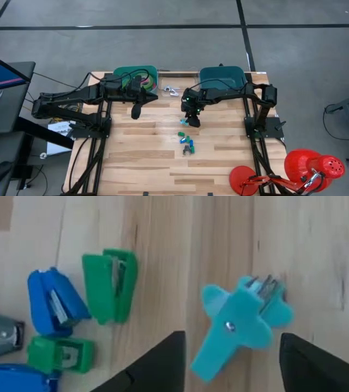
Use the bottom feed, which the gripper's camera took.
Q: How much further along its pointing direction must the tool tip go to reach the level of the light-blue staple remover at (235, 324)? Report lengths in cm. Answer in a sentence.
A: In the gripper's forward direction, the gap from the tips to the light-blue staple remover at (235, 324) measures 1.3 cm.
